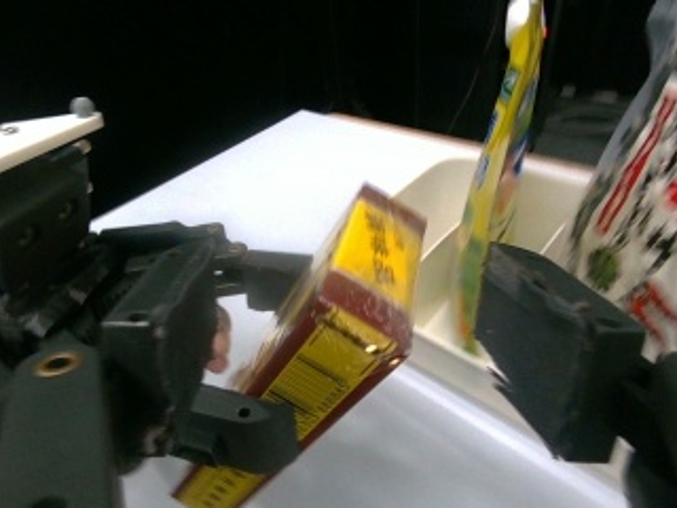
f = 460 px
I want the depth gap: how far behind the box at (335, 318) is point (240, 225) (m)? Point (240, 225) sits 0.389 meters further back.
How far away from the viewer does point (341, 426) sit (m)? Approximately 0.292 meters.
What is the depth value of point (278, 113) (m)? The depth is 1.536 meters.
